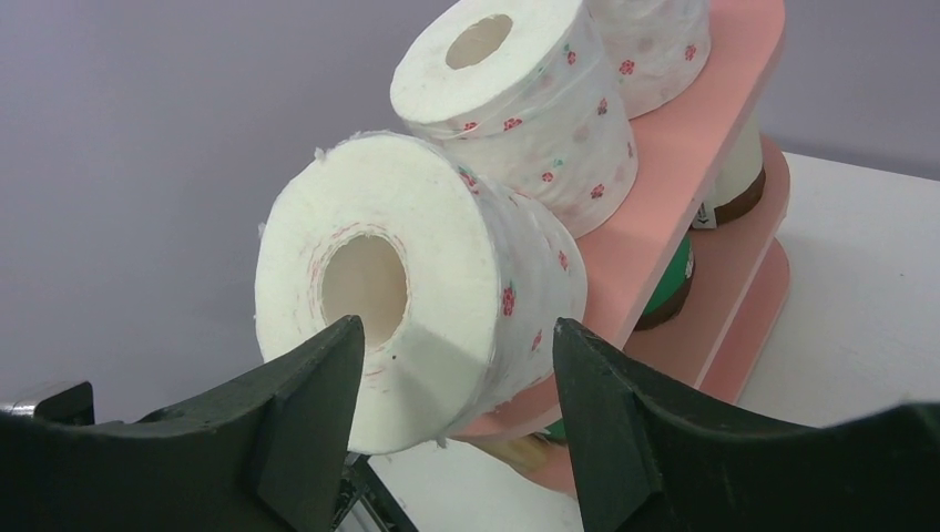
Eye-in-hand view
Looking at the image, is the roll at column 503, row 89 situated on the gripper's left or right?
A) left
B) right
-> B) right
After going 200 mm forward, am I still short of the roll at column 503, row 89?
A) No
B) Yes
-> A) No
